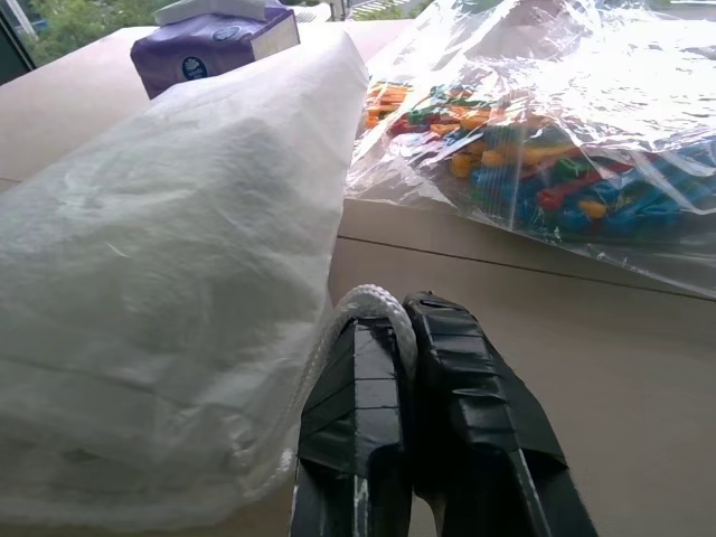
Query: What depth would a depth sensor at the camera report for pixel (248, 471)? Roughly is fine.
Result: About 4 inches
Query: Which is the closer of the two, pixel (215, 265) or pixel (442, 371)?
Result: Pixel (442, 371)
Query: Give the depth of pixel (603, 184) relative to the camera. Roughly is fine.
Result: About 7 inches
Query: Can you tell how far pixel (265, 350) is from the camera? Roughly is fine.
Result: About 5 inches
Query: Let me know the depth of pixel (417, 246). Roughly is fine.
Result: About 8 inches
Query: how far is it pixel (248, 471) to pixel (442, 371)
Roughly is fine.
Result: About 3 inches
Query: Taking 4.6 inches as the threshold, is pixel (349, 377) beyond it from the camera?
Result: Nope
